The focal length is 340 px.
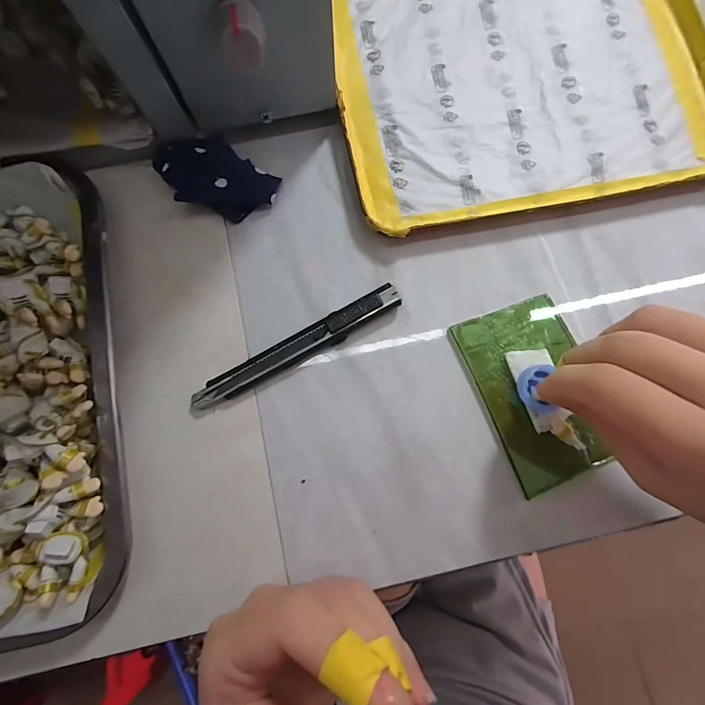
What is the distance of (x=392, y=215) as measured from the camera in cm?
21.6

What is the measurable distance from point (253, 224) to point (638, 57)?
284 mm

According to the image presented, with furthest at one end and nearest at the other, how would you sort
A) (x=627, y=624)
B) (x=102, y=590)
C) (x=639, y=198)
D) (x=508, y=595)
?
(x=627, y=624) > (x=508, y=595) > (x=639, y=198) > (x=102, y=590)

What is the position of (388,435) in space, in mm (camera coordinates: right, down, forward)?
(21, 49, 199)

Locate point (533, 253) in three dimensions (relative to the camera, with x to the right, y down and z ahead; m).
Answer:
(0.114, -0.062, 0.214)

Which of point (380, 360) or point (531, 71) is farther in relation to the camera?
point (531, 71)

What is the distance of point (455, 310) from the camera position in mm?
211

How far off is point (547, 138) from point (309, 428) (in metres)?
0.241

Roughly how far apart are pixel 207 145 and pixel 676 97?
312 mm

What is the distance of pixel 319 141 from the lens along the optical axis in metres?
0.226

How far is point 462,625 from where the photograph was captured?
0.318m

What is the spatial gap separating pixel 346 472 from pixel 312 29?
0.251m

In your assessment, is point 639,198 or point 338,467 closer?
point 338,467

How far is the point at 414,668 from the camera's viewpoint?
0.423 feet

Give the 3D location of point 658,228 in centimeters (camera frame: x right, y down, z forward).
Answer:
(19.7, -7.9, 21.7)

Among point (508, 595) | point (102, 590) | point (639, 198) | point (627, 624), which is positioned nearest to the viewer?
point (102, 590)

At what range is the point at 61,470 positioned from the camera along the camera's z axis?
0.547 ft

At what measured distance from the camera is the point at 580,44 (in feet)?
0.762

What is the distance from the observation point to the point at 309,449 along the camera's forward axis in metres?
0.198

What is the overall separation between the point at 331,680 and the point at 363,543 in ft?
0.290

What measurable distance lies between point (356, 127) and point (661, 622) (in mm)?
1248

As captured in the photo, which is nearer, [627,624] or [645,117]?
[645,117]

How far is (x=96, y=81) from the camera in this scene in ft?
0.626
